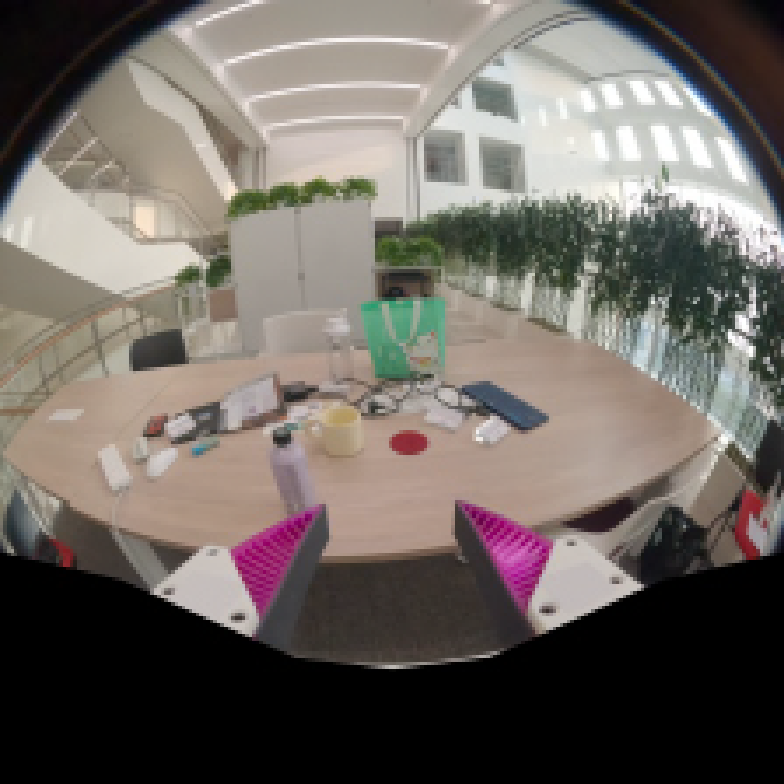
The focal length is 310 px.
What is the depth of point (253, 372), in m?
1.15
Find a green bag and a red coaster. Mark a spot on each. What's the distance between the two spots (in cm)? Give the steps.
Green bag: at (404, 337), depth ≈ 100.0 cm
Red coaster: at (407, 442), depth ≈ 72.8 cm
Difference across the image ≈ 29.9 cm
Depth difference = 100.0 − 72.8 = 27.2 cm
Distance = √(difference across the image² + depth difference²) = √(29.9² + 27.2²) = 40.4 cm
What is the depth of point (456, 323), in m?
4.27
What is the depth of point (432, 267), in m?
3.25
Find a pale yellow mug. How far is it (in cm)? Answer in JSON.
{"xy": [337, 432], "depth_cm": 64.8}
